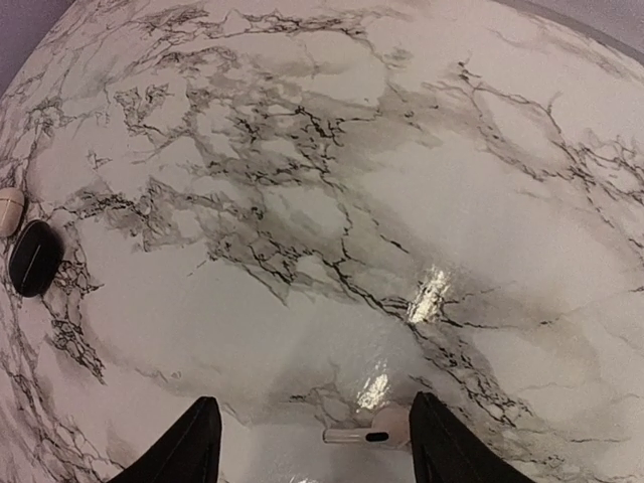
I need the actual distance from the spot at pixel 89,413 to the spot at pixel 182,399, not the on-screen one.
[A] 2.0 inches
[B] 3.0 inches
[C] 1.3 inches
B
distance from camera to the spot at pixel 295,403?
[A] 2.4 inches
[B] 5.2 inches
B
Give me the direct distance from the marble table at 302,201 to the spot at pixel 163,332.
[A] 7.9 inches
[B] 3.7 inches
B
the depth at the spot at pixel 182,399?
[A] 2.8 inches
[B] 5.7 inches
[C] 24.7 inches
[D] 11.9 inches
B
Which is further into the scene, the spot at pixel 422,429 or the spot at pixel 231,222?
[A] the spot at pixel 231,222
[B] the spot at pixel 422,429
A
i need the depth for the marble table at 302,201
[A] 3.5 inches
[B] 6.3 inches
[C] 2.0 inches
B
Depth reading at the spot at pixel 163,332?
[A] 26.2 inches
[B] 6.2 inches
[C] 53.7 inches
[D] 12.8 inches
B
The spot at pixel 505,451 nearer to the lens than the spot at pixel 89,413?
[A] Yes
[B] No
A
